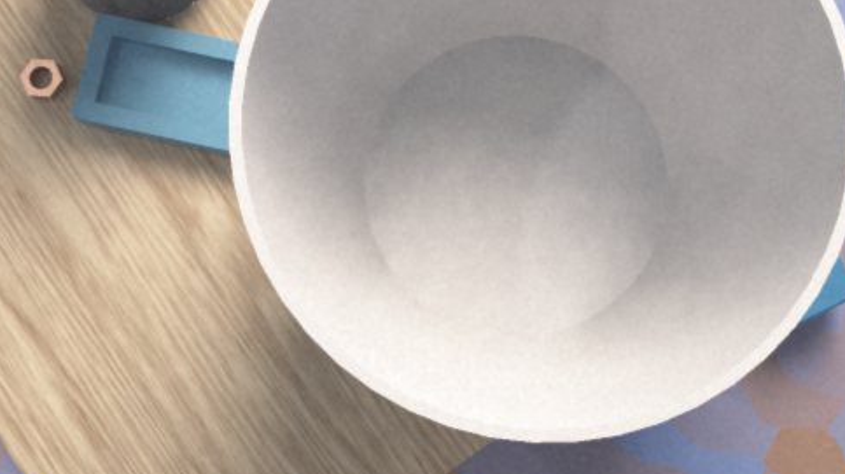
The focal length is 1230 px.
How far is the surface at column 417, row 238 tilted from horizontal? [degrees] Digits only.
0

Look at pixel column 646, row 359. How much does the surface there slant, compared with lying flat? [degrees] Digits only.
79

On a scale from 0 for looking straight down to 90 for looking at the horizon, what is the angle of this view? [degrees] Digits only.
5

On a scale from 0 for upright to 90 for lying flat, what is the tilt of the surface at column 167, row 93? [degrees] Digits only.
90

